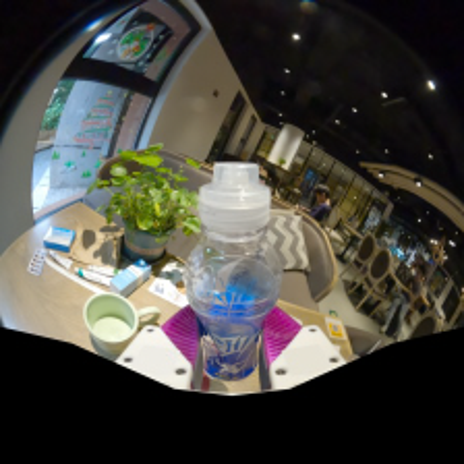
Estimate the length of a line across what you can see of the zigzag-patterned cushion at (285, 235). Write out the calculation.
Physical size ≈ 36.7 cm
Opposite edges: (282, 216), (291, 267)
Size in pixels = √((291 − 282)² + (267 − 216)²) = 52 px
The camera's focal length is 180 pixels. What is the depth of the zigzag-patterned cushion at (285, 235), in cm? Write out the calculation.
Distance = focal length × physical size / size in pixels = 180 × 36.7 / 52 = 127.0 cm
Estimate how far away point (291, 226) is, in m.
1.24
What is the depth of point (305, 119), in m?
4.26
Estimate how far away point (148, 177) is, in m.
0.40
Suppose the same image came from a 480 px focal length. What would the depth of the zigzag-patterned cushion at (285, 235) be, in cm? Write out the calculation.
Distance = focal length × physical size / size in pixels = 480 × 36.7 / 52 = 338.8 cm
